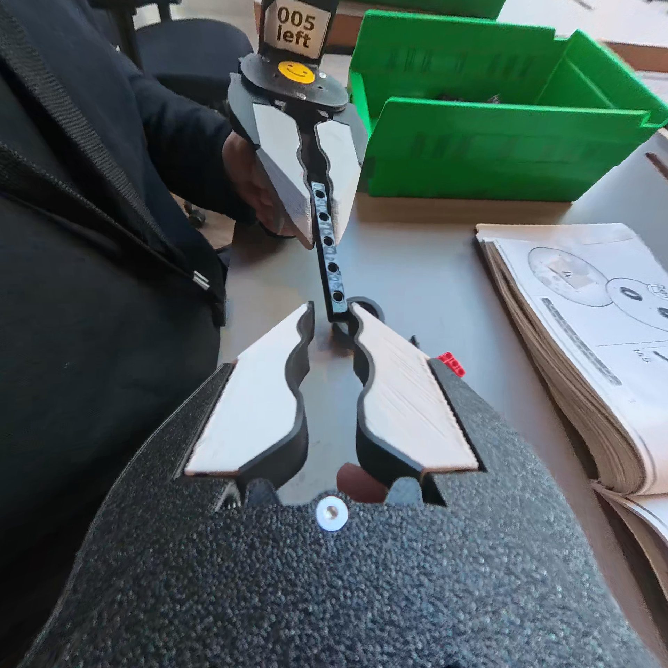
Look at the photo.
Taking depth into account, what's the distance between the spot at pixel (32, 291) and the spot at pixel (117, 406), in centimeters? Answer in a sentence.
Going straight from the spot at pixel (32, 291) to the spot at pixel (117, 406) covers 6.4 cm.

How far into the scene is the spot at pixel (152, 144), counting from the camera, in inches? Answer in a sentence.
The distance between the lens and the spot at pixel (152, 144) is 10.3 in.

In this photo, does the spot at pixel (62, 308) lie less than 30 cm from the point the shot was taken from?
Yes

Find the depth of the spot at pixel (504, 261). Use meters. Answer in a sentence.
Relative to the camera, the spot at pixel (504, 261) sits at a depth of 0.274 m.

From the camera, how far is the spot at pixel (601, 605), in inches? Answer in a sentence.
The spot at pixel (601, 605) lies at roughly 1.7 in from the camera.

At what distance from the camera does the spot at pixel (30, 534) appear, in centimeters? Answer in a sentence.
Looking through the camera, the spot at pixel (30, 534) is about 12.2 cm away.

